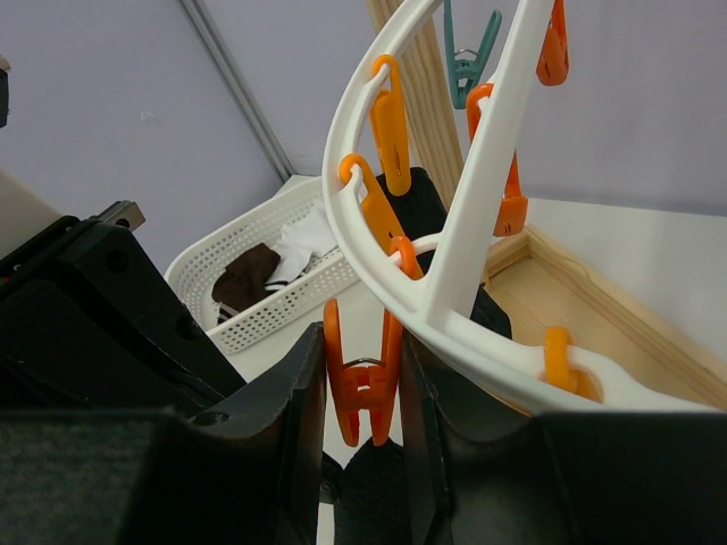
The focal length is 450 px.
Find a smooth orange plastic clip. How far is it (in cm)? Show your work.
Position in the image: (387, 110)
Opposite edges: (382, 56), (394, 195)
Apparent span = √((394 - 382)² + (195 - 56)²) = 140 px
Actual span ≈ 7.0 cm
Distance = focal length × actual span / apparent span = 450 × 7.0 / 140 = 22.5 cm
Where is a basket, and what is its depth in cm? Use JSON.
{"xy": [193, 273], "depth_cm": 79.9}
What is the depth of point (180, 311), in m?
0.154
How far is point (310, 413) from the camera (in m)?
0.096
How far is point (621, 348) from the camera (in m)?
0.506
